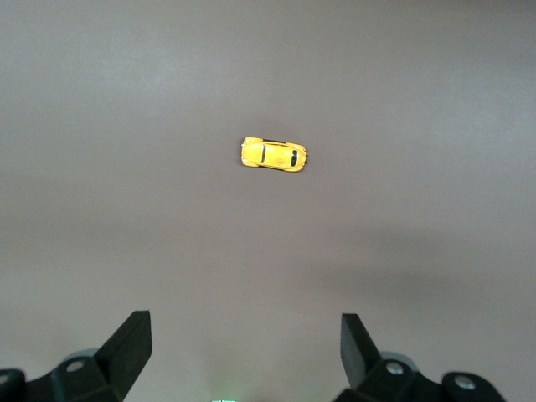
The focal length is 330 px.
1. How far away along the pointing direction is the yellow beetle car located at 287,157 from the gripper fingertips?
About 36.5 cm along the axis.
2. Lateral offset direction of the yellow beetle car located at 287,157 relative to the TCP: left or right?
Going by the photo, right.
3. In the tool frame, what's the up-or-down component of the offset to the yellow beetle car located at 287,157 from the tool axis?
Around 9.0 cm up, I think.
